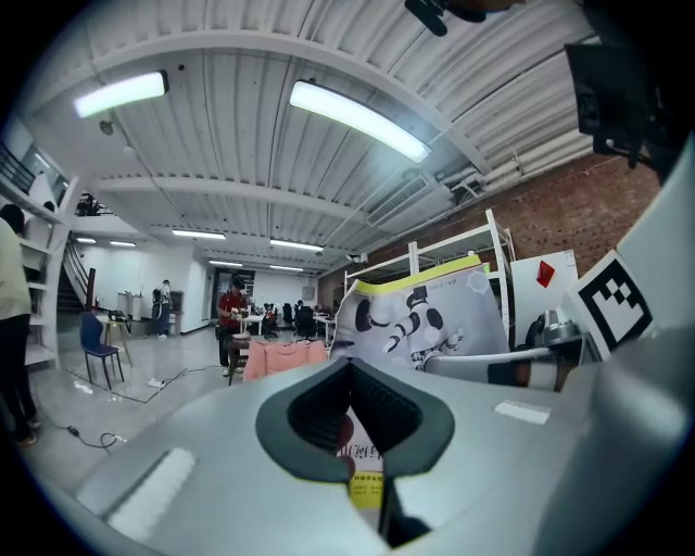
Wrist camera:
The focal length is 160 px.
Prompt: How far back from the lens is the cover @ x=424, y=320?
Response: Depth: 0.5 feet.

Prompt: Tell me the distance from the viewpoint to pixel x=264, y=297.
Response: The depth is 16.9 feet.

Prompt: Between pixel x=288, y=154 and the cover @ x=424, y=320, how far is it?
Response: Somewhere around 7.5 feet.

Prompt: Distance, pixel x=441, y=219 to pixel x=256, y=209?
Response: I'd say 10.8 feet.

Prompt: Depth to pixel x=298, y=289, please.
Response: About 19.0 feet from the camera.

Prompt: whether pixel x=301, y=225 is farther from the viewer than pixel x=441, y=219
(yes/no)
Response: Yes.

